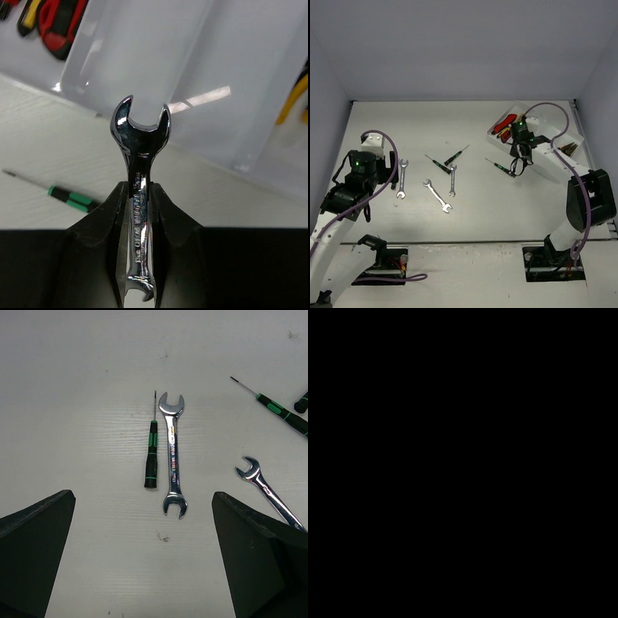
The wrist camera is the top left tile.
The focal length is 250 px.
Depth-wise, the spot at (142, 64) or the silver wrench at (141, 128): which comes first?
It's the silver wrench at (141, 128).
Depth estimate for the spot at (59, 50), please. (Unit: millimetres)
Roughly 199 millimetres from the viewpoint.
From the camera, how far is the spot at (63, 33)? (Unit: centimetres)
Looks like 19.4 centimetres.
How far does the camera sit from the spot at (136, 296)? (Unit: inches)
9.8 inches.
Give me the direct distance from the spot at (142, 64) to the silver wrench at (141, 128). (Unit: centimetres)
approx 10.6 centimetres
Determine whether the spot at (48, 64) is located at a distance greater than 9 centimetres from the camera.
yes
